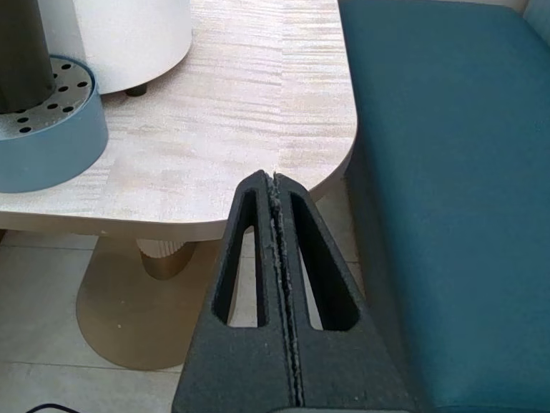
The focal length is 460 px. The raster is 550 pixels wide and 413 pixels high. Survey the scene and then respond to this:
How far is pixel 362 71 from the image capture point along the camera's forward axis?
3.535 ft

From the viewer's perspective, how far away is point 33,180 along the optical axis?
32.1cm

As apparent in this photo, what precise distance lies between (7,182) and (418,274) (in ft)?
1.867

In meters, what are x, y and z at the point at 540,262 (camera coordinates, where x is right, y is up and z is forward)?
(0.388, -0.082, 0.717)

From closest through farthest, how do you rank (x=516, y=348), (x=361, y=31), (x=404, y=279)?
(x=516, y=348) < (x=404, y=279) < (x=361, y=31)

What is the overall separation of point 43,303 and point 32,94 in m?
0.916

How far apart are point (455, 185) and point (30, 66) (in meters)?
0.705

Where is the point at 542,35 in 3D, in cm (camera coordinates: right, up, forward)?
(69.4, 44.7, 127.0)

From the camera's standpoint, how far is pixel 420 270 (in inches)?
27.62

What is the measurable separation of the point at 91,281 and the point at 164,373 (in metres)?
0.323

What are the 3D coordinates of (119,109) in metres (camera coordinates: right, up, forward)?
(-0.142, 0.088, 0.407)

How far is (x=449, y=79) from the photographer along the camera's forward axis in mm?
1062

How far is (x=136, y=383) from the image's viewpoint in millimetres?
976

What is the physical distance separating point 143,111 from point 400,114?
669 mm

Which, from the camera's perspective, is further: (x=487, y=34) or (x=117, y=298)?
(x=487, y=34)

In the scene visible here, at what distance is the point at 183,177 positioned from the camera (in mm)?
350

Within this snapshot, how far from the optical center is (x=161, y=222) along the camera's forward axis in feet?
1.036

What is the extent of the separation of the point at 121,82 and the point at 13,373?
857mm

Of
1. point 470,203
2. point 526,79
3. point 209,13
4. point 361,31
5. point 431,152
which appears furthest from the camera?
point 361,31

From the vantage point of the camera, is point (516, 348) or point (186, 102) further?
point (516, 348)

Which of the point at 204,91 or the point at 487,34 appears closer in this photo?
the point at 204,91

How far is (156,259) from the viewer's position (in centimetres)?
111.3

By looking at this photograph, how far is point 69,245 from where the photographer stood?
1208 mm
